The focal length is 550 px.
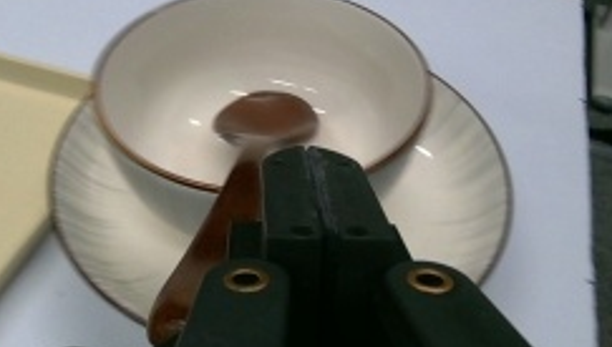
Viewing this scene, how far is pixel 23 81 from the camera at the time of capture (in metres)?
0.28

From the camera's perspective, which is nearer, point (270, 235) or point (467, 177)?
point (270, 235)

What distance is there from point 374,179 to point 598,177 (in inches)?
48.45

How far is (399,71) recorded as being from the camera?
0.665 feet

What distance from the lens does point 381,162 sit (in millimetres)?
161

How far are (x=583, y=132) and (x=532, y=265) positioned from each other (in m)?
0.10

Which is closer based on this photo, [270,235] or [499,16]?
[270,235]

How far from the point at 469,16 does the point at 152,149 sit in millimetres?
255

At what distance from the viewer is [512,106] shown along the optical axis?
12.11 inches

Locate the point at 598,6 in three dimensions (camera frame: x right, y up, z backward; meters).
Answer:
(0.875, 0.505, -1.722)

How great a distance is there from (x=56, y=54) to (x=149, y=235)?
16.0 cm

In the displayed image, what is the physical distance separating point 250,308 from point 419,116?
0.397 feet

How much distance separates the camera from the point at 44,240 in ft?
0.72

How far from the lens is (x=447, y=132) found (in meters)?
0.25

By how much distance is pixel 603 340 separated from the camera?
96.5 centimetres

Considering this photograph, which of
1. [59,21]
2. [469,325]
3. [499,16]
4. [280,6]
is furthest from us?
[499,16]

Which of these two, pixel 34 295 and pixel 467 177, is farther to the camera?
pixel 467 177

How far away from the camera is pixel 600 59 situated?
1.51m

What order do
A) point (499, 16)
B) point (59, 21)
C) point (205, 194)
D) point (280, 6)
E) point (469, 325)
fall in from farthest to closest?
1. point (499, 16)
2. point (59, 21)
3. point (280, 6)
4. point (205, 194)
5. point (469, 325)

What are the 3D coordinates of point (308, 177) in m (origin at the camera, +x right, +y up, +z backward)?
(0.000, -0.001, -0.108)

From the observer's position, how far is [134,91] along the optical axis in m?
0.20

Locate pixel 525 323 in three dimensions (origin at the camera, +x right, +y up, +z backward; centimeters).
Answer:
(8.3, -5.8, -21.8)
